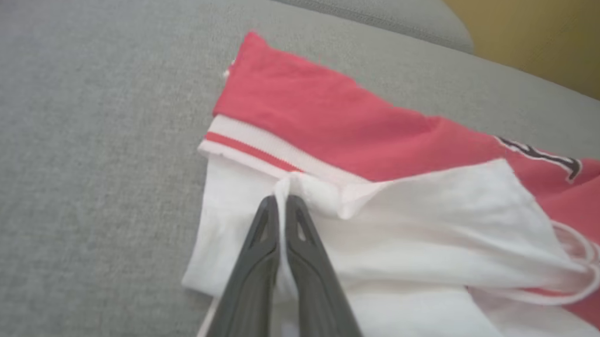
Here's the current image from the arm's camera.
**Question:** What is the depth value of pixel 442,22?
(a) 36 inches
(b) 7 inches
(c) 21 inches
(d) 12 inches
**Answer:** (c) 21 inches

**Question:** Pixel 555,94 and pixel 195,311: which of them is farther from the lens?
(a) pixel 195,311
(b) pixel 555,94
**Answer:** (b) pixel 555,94

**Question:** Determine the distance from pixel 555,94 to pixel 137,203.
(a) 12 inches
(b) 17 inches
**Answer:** (b) 17 inches

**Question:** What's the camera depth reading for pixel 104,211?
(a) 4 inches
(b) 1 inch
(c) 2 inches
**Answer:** (a) 4 inches

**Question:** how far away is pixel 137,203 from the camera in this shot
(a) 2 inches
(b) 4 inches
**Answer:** (b) 4 inches

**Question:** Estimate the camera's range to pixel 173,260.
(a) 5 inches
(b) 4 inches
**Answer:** (b) 4 inches

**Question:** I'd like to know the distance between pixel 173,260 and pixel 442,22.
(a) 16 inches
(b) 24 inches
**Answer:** (b) 24 inches

